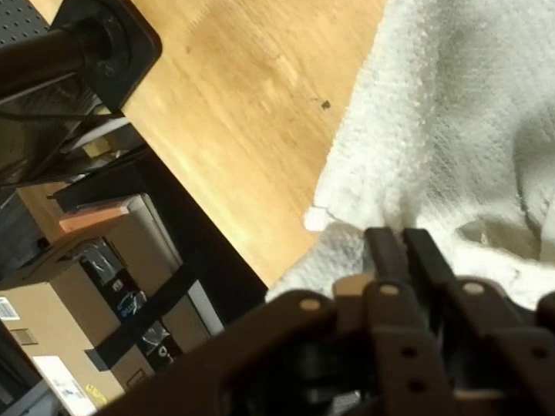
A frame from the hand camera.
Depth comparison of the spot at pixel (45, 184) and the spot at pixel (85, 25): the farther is the spot at pixel (45, 184).
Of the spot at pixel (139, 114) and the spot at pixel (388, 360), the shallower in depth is the spot at pixel (388, 360).
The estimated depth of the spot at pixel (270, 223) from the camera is 15.9 inches.
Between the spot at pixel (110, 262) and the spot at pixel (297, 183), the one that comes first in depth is the spot at pixel (297, 183).
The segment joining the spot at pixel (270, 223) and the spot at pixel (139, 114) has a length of 5.0 inches.
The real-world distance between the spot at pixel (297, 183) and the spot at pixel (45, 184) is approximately 66.9 inches.
